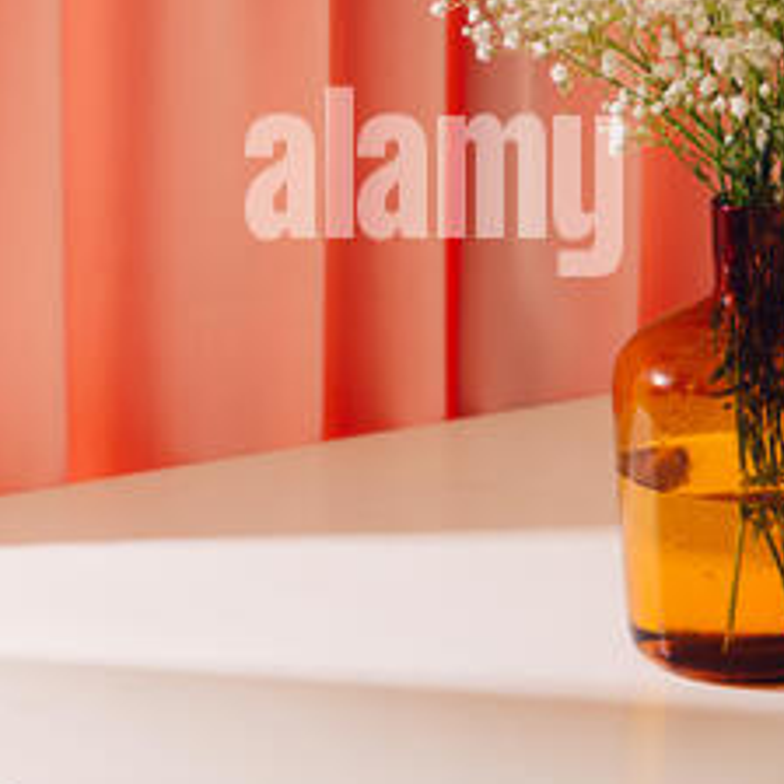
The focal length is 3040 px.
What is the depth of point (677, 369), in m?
1.433
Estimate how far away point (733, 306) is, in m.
1.430
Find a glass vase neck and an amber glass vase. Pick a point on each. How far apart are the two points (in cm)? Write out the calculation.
Glass vase neck: at (761, 250), depth ≈ 142.1 cm
Amber glass vase: at (757, 467), depth ≈ 142.5 cm
Difference across the image ≈ 10.2 cm
Depth difference = 142.5 - 142.1 = 0.4 cm
Straight-line distance = sqrt(difference across the image^2 + depth difference^2) = sqrt(10.2^2 + 0.4^2) = 10.2 cm
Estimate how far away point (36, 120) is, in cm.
186.3
